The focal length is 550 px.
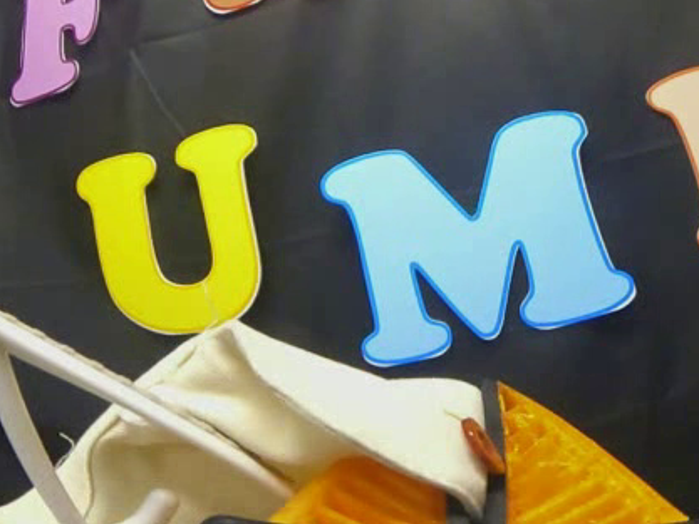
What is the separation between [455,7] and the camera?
1.980 feet

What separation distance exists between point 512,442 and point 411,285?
504mm

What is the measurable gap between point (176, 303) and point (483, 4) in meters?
0.594

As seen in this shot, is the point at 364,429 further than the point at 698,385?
No

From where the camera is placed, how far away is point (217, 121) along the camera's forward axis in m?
0.656

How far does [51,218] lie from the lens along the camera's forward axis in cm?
69.0

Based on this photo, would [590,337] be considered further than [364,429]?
Yes

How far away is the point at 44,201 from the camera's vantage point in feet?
2.264

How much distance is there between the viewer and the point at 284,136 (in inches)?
25.16

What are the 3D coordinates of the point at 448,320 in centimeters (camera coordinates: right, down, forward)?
(11.1, 7.9, 61.2)

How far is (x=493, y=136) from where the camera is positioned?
23.78 inches

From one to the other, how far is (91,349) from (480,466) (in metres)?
0.712

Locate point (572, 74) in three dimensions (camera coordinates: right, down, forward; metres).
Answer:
(0.280, -0.268, 0.597)

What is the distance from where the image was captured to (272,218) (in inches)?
25.43

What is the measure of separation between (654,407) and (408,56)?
0.617m

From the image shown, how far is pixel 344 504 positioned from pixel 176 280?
0.616 meters

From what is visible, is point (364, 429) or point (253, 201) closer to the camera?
point (364, 429)

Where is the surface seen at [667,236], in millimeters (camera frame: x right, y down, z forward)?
(401, -23, 596)

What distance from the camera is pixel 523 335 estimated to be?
0.609m

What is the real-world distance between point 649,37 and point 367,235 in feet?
1.610

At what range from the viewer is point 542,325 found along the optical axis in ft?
1.986
